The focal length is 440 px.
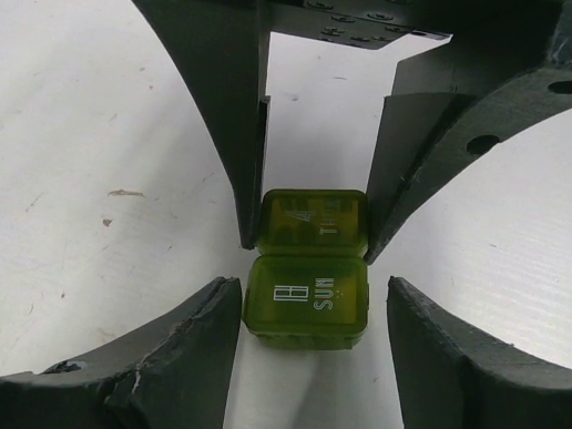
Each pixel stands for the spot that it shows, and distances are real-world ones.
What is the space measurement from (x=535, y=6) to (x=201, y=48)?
0.062m

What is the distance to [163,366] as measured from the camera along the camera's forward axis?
0.079 m

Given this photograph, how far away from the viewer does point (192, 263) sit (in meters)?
0.181

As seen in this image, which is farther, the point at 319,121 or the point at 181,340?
the point at 319,121

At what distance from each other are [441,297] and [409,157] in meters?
0.072

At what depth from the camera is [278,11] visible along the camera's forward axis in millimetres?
121

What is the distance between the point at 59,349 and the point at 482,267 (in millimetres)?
169

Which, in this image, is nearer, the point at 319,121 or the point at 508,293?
the point at 508,293

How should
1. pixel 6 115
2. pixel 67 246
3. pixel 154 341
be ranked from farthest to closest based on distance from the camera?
pixel 6 115
pixel 67 246
pixel 154 341

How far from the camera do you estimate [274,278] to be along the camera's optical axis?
0.487 ft

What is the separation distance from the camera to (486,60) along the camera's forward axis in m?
0.091

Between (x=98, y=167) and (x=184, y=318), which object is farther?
(x=98, y=167)

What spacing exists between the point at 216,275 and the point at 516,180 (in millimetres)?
145

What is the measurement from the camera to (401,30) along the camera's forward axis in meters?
0.118

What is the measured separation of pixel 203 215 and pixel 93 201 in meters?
0.051

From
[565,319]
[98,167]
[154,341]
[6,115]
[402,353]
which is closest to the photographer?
[154,341]

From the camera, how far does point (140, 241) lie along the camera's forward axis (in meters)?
0.188

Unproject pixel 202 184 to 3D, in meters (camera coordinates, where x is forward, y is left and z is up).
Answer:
(0.204, 0.038, 0.014)

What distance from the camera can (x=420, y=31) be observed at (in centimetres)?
11.8

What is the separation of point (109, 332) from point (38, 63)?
0.172 m

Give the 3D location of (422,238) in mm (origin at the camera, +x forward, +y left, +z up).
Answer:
(184, -59, -11)

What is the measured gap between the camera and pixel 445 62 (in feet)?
0.373

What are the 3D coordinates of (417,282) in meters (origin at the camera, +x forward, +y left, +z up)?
(0.173, -0.054, -0.028)
